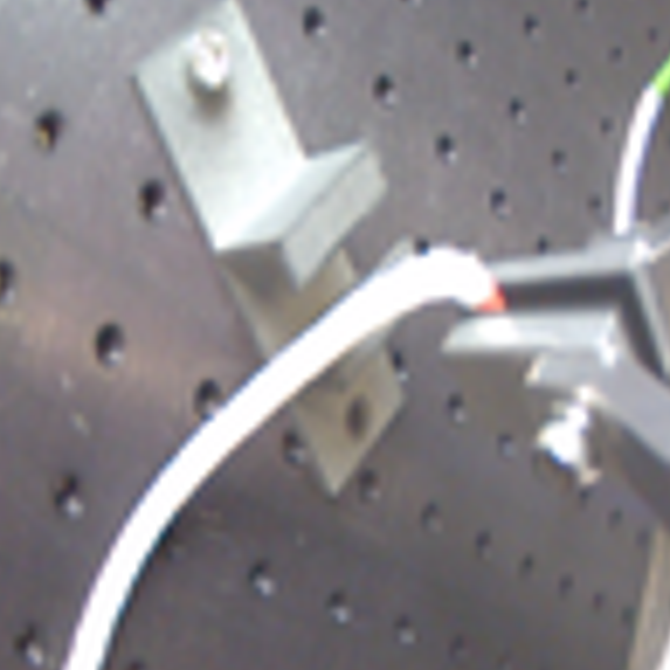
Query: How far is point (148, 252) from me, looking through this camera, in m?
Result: Approx. 0.146m
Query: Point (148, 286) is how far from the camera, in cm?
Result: Approx. 14.6cm
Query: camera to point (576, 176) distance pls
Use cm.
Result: Approx. 23.8cm
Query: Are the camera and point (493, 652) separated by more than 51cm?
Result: No
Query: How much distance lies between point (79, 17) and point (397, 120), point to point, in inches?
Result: Approx. 3.4in
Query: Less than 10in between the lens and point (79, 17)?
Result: Yes
